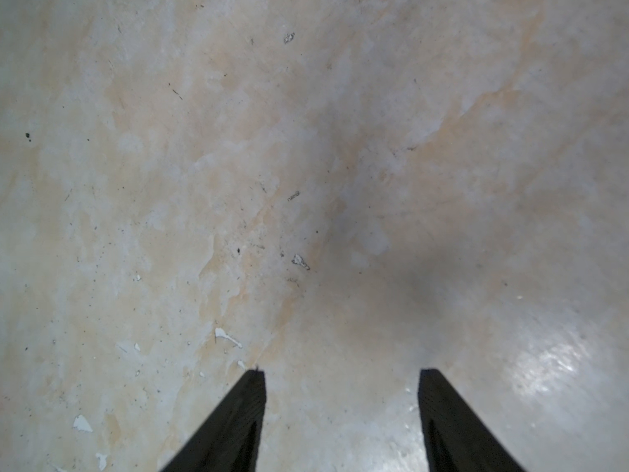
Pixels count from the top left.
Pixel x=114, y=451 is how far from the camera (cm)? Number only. 20
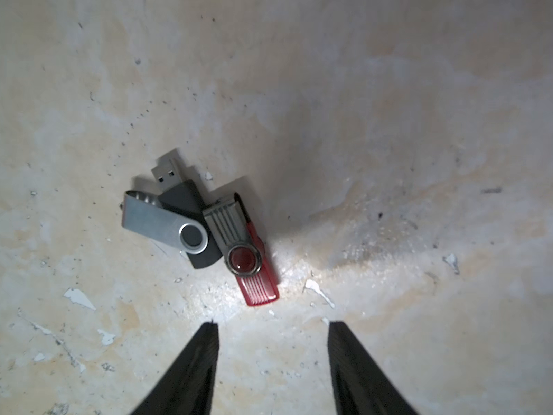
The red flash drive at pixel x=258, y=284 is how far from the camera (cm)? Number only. 12
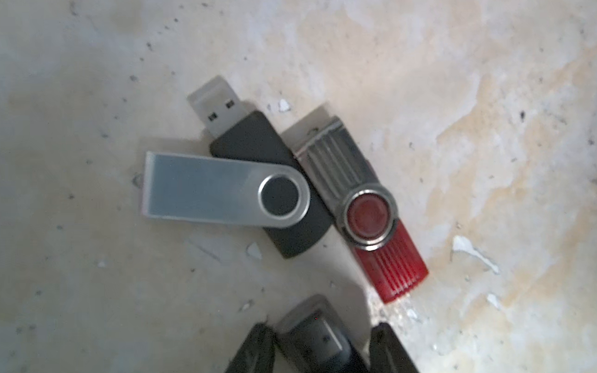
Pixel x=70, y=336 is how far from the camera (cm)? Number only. 9
